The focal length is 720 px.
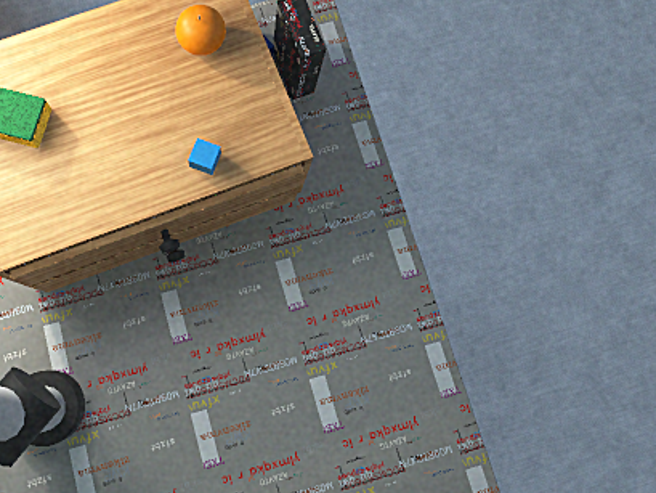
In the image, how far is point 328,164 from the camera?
1.125 metres

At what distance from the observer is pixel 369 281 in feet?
3.622

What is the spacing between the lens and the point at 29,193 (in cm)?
86.7

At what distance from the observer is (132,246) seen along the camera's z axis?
0.953 meters

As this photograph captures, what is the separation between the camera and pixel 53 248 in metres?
0.861

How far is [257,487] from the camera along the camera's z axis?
1.039 metres

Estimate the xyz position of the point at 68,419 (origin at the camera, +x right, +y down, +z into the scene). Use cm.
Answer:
(-36.0, 24.0, 98.7)

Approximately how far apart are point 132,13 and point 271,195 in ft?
1.018

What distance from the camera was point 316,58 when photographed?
39.29 inches

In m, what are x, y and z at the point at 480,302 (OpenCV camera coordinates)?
(0.384, 0.139, 1.904)

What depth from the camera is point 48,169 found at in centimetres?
87.5

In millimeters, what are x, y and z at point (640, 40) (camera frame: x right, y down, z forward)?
(872, -579, 2078)

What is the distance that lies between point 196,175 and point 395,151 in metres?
1.113

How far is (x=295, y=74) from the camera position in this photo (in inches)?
40.93
